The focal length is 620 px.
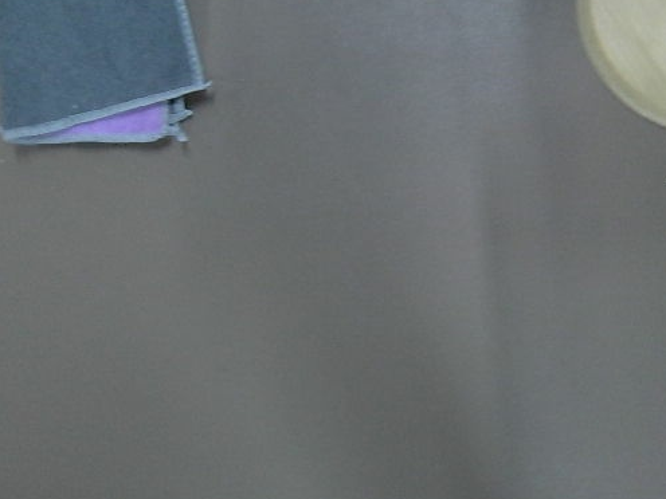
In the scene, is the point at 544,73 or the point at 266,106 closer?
the point at 544,73

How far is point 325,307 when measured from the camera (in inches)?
14.58

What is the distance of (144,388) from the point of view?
0.39m

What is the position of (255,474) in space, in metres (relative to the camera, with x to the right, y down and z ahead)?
(-0.047, 0.138, 0.381)

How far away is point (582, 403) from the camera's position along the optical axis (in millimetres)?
343

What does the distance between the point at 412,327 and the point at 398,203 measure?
0.07m

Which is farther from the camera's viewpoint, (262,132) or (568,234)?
(262,132)

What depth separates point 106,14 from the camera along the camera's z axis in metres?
0.39

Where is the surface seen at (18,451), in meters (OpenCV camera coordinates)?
(-0.204, 0.131, 0.411)

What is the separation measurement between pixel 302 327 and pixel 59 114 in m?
0.20

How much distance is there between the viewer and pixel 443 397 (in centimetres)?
35.8

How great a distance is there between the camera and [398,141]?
0.36 metres

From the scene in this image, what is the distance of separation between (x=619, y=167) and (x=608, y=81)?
0.157 ft

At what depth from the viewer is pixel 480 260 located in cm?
35.2

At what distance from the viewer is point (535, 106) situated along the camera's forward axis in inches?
13.61

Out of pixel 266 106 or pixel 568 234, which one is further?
pixel 266 106

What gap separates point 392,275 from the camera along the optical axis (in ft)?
1.19

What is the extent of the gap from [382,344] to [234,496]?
13.3 cm

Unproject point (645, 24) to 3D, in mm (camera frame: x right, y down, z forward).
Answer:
(166, -120, 325)

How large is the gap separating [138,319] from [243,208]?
97 mm

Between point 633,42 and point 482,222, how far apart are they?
0.12 meters
